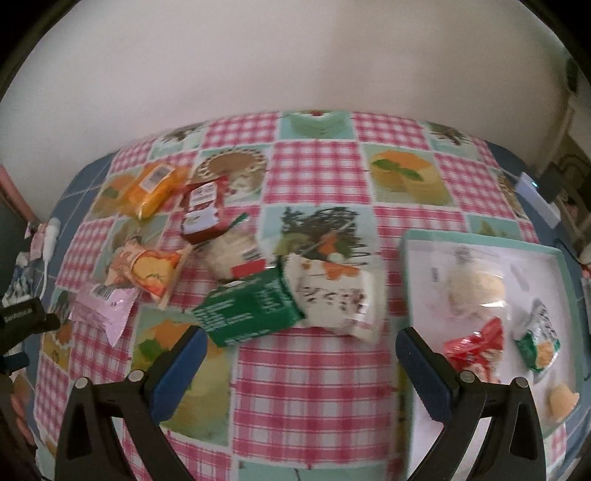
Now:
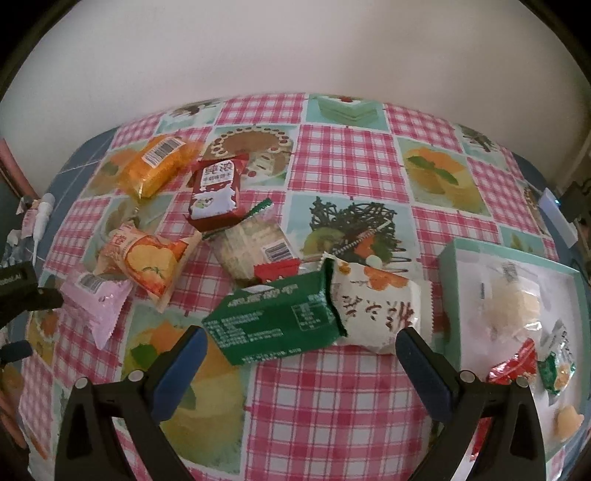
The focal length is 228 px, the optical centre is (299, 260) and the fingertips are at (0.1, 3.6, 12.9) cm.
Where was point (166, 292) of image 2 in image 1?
[166, 293]
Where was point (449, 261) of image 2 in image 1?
[404, 251]
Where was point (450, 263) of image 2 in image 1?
[404, 253]
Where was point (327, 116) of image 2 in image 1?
[298, 132]
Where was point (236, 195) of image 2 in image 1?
[219, 211]
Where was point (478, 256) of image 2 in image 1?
[432, 245]
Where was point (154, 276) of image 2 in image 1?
[155, 281]
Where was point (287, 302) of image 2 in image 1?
[251, 291]
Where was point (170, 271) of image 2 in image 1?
[168, 276]
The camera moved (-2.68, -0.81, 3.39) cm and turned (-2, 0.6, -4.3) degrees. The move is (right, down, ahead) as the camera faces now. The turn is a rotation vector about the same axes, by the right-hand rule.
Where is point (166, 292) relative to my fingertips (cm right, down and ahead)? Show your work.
In image 1: (166, 293)
Lens distortion: noticeable, but triangulation still works here
With the camera's turn undone = (166, 293) rotated by (2, -0.6, 4.3) degrees = (161, 275)
Shift in y = 275 - 292 = -17 px
Pixels from centre = 275 - 260 = 15 px
Depth = (focal length * move down - pixels from centre * move ahead) / shift = (228 * (-0.81) - 15 * 3.39) / (-17) = (-184.68 - 50.85) / (-17) = -235.53 / (-17) = 13.9 cm
Right of the camera: about -9.3 cm
Down from the camera: about 2.2 cm
From the fingertips = (right, down, depth) - fingertips = (-9.3, 2.2, 13.9) - (0.1, 3.6, 12.9) = (-9.4, -1.4, 1.0) cm
Is that point where the fingertips would close? no
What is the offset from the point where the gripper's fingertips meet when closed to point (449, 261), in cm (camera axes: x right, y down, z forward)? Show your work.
In image 1: (404, 251)
Lens distortion: too large to triangulate
Estimated depth: about 14.6 cm
Right of the camera: about 11.3 cm
Down from the camera: about 0.0 cm
From the fingertips = (right, down, depth) - fingertips = (11.3, 0.0, 14.6) - (0.1, 3.6, 12.9) = (11.2, -3.6, 1.7) cm
Is that point where the fingertips would close? no
